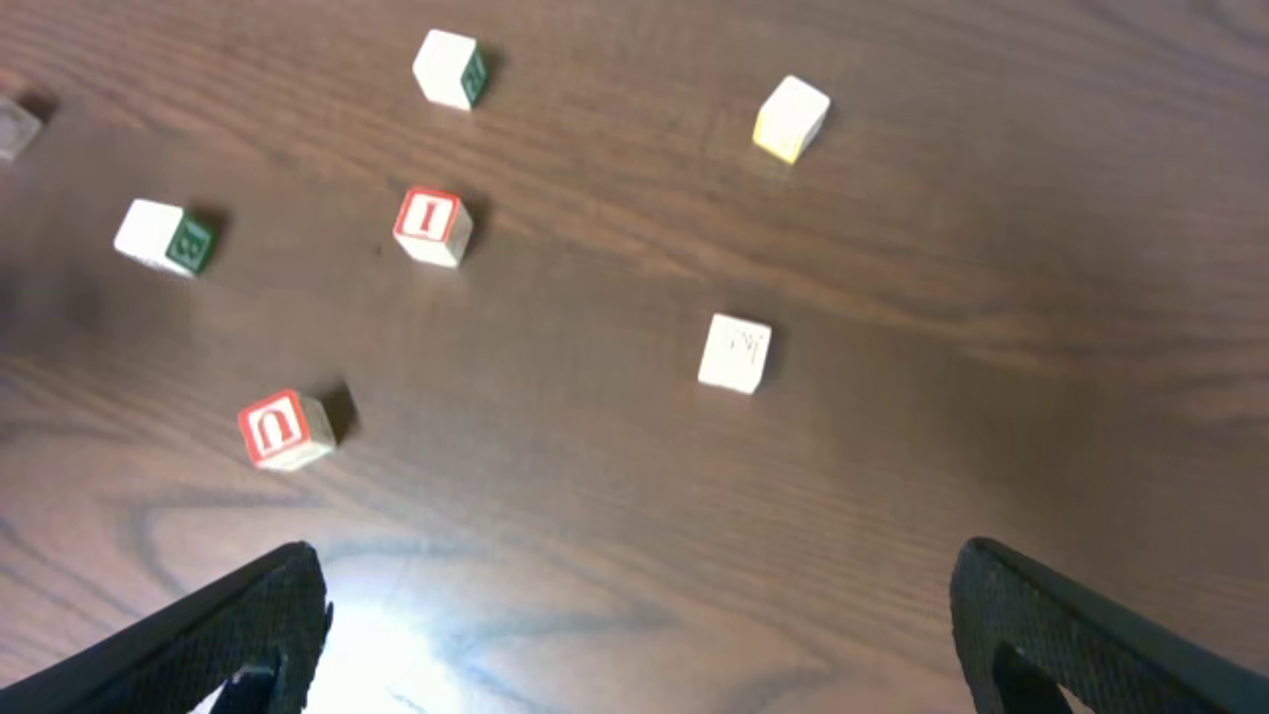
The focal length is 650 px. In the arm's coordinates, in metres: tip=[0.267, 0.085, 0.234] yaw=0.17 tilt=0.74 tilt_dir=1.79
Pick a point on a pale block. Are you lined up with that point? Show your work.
Pale block: at (738, 340)
Spot straight below the gripper: (647, 571)
Gap right in the picture: about 0.046 m
Gap up in the picture: about 0.113 m
Picture right, in the arm's axes = (cos(yaw), sin(yaw)) = (cos(0.17), sin(0.17)) = (0.986, 0.169)
Picture up, in the arm's axes = (-sin(yaw), cos(yaw)) = (-0.169, 0.986)
Move = gap right * picture right + gap up * picture up = 0.046 * (0.986, 0.169) + 0.113 * (-0.169, 0.986) = (0.026, 0.119) m
Target = tip + move = (0.267, 0.085) + (0.026, 0.119) = (0.293, 0.204) m
Length of the move = sqrt(0.026^2 + 0.119^2) = 0.122 m
Lined up (within 0.02 m)? 0.122 >= 0.02, so no
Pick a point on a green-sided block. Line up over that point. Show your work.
Green-sided block: at (472, 76)
Spot straight below the gripper: (647, 571)
Gap right in the picture: about -0.109 m
Gap up in the picture: about 0.288 m
Picture right, in the arm's axes = (cos(yaw), sin(yaw)) = (cos(0.17), sin(0.17)) = (0.986, 0.169)
Picture up, in the arm's axes = (-sin(yaw), cos(yaw)) = (-0.169, 0.986)
Move = gap right * picture right + gap up * picture up = -0.109 * (0.986, 0.169) + 0.288 * (-0.169, 0.986) = (-0.156, 0.266) m
Target = tip + move = (0.267, 0.085) + (-0.156, 0.266) = (0.111, 0.351) m
Length of the move = sqrt((-0.156)^2 + 0.266^2) = 0.308 m
Lined up before moving (within 0.02 m)? 0.308 >= 0.02, so no
